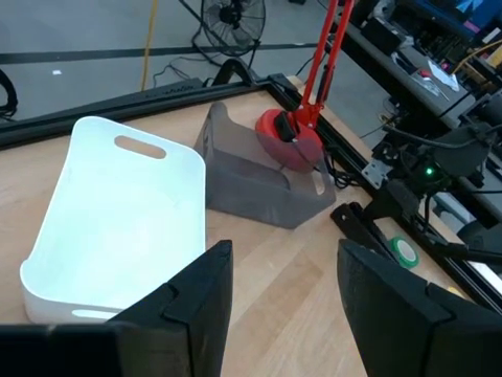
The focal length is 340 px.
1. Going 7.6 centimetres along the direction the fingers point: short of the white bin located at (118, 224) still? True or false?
true
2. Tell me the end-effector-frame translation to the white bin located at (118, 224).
left: 13.3 centimetres, down: 7.9 centimetres, forward: 18.5 centimetres
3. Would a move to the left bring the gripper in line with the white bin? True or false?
true
